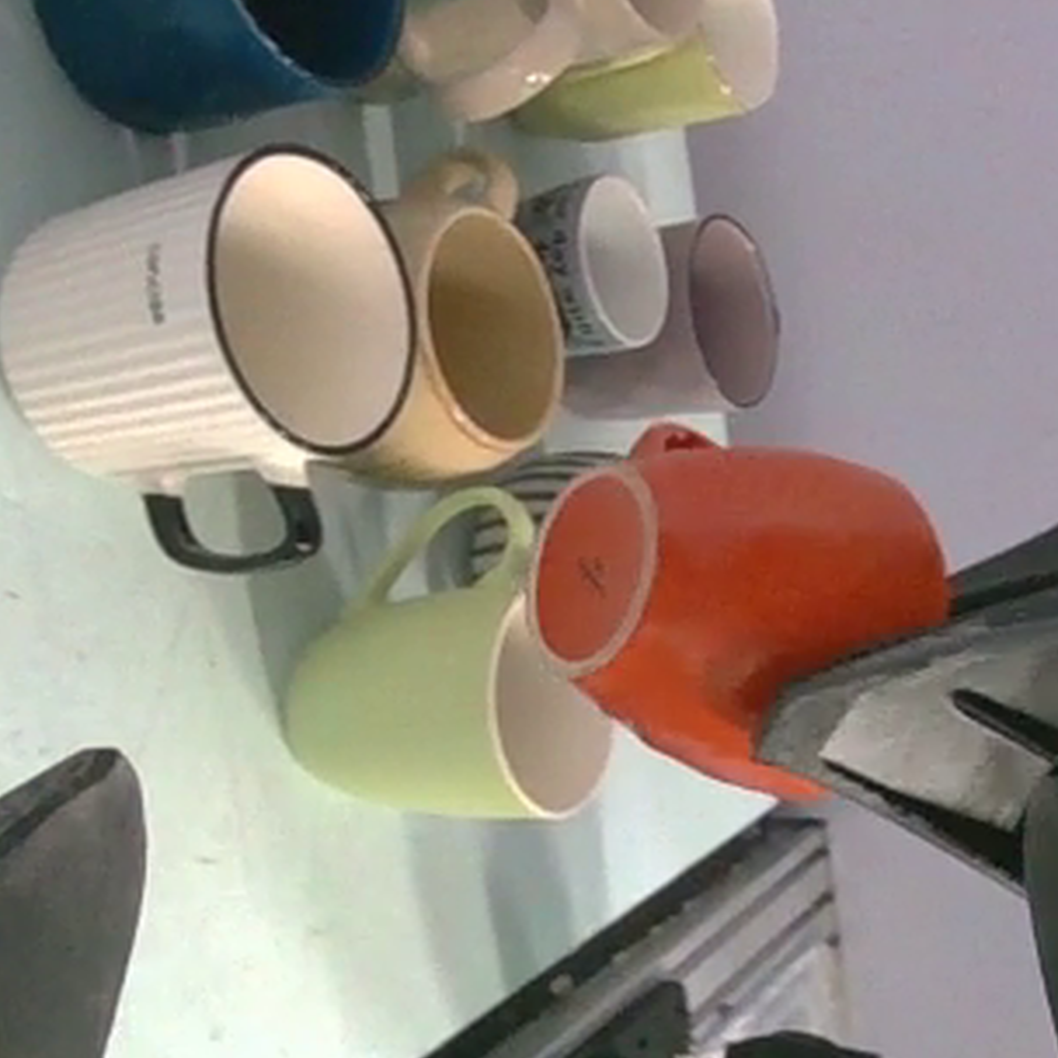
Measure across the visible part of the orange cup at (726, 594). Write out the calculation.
True span ~ 5.9 cm
Edge pixels: (631, 730), (823, 457)
Apparent span = sqrt((823 - 631)**2 + (730 - 457)**2) = 334 px
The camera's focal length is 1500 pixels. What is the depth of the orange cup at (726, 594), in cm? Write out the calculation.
Distance = focal length * true span / apparent span = 1500 * 5.9 / 334 = 26.5 cm
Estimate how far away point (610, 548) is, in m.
0.251
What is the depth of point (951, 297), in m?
0.840
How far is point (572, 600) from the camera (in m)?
0.257
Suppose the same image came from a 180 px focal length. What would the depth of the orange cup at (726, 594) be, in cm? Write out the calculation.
Distance = focal length * true span / apparent span = 180 * 5.9 / 334 = 3.2 cm
